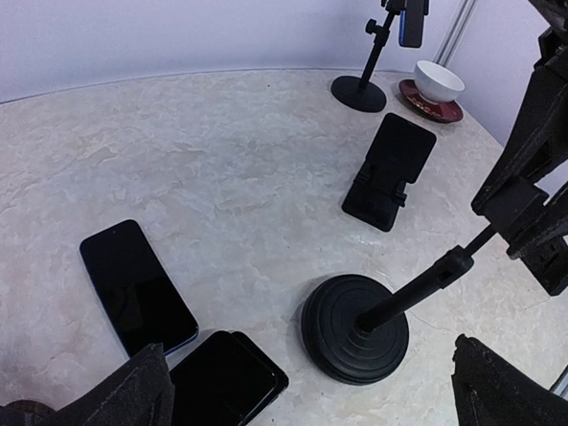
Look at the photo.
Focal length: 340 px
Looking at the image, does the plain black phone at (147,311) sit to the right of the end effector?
No.
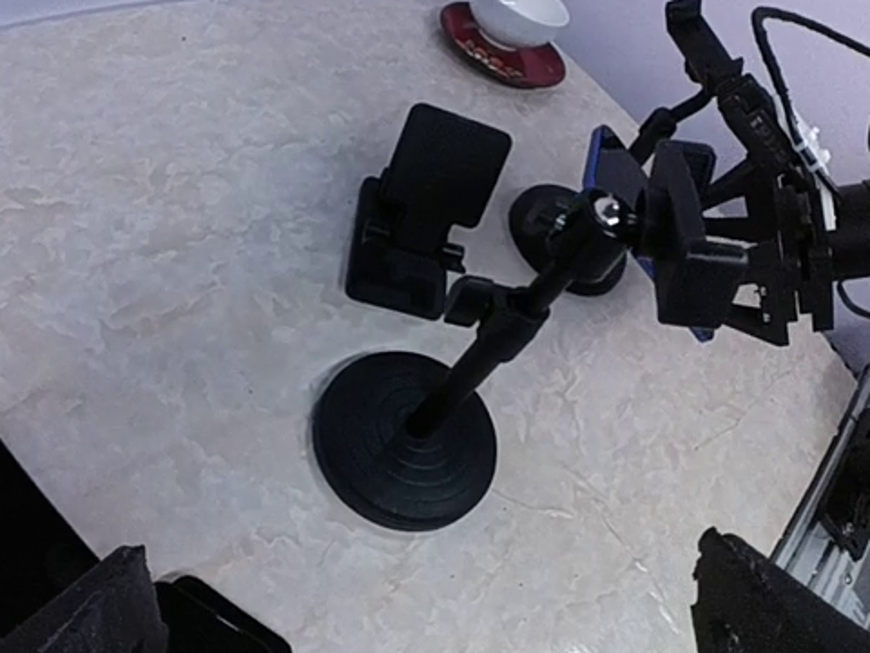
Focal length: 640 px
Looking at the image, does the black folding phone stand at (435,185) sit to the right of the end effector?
Yes.
